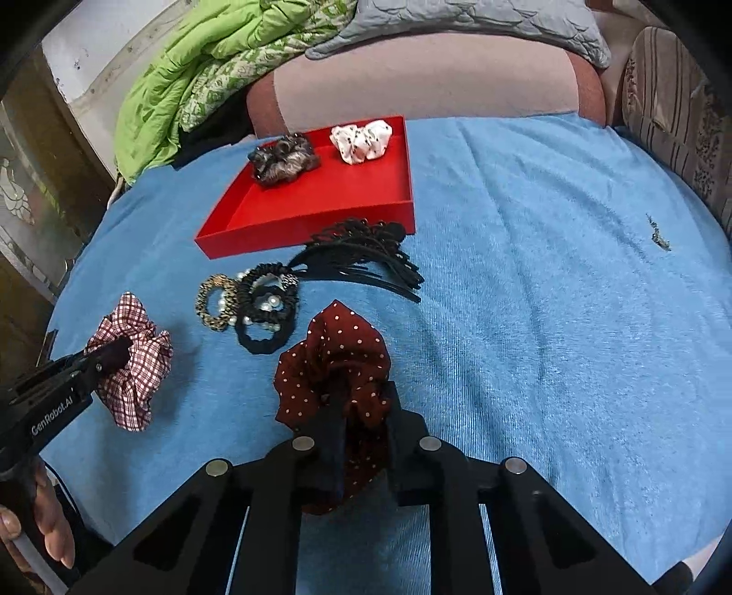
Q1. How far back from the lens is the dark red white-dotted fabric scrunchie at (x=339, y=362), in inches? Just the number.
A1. 4.7

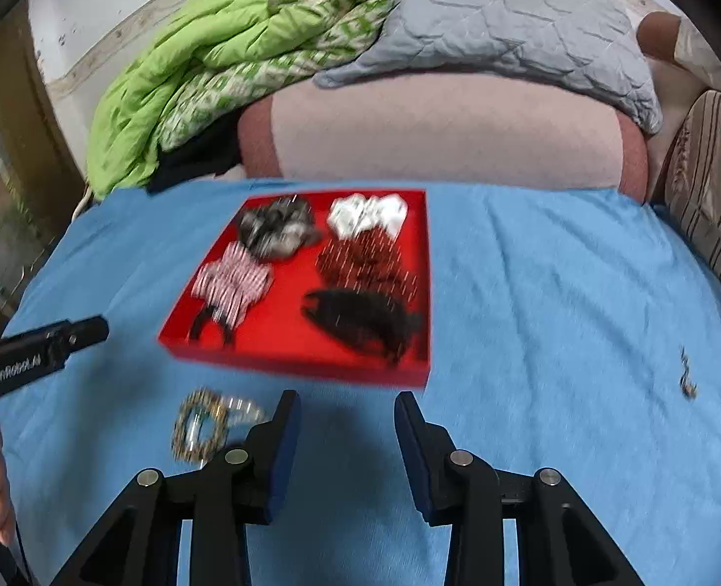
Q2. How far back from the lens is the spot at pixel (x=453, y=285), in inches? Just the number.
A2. 11.2

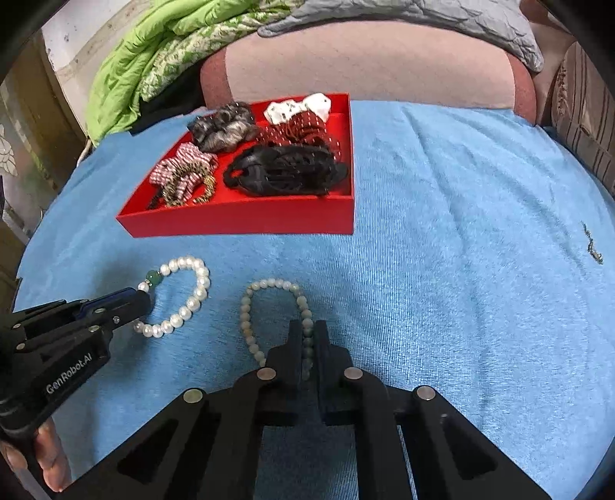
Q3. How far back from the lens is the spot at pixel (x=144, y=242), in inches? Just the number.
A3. 8.1

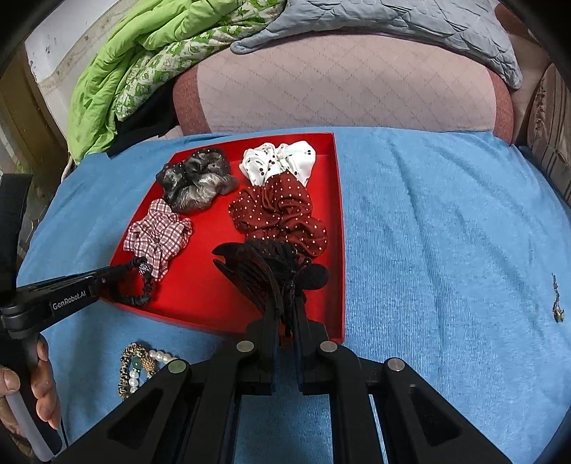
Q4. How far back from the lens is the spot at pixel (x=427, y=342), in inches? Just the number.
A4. 5.2

